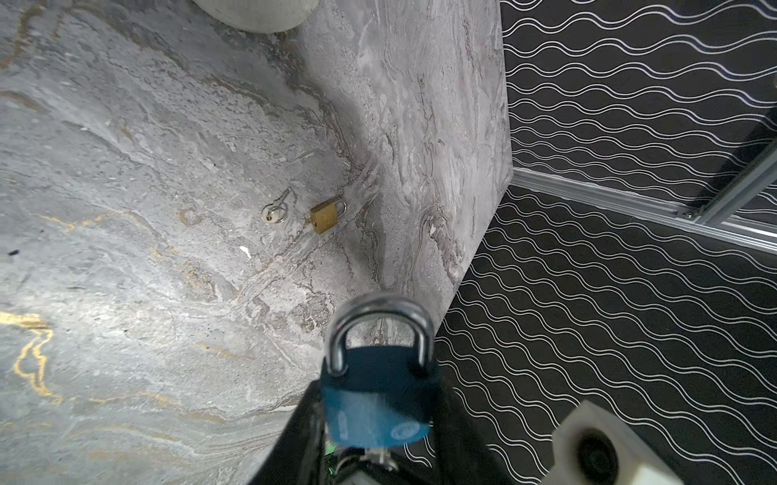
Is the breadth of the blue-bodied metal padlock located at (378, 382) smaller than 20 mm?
nope
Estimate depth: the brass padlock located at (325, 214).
26.8 cm
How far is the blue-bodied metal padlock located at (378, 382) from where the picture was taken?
8.1 cm
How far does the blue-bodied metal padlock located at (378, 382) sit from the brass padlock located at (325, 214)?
20.2 cm
